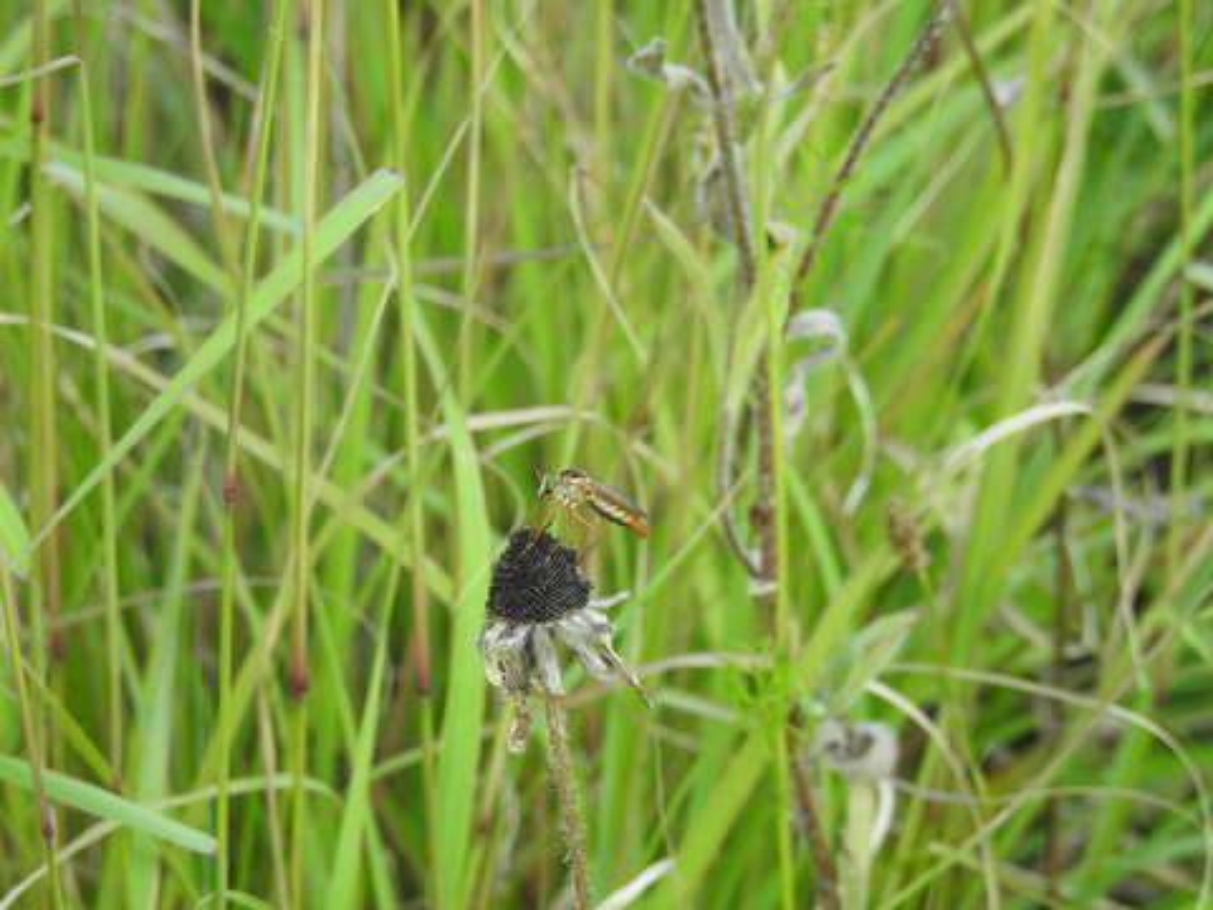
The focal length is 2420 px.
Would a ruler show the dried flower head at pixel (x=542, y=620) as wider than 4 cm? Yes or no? no
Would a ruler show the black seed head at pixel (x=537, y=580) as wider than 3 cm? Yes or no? no
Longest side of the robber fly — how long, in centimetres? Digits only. 1.5
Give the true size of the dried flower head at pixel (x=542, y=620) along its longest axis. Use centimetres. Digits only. 2.8
